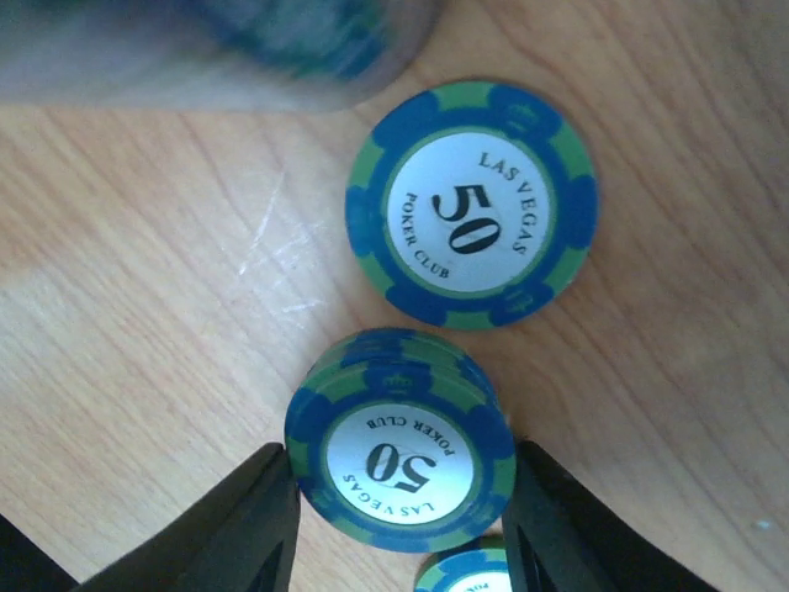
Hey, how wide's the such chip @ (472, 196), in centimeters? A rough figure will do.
4
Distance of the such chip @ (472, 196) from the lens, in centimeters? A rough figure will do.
7
